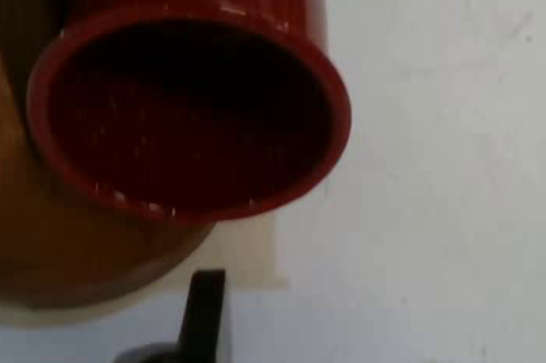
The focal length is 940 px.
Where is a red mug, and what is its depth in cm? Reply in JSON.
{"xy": [188, 98], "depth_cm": 35.5}
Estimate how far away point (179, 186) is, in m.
0.33
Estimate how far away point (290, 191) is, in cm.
31.2
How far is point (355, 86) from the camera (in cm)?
41.3
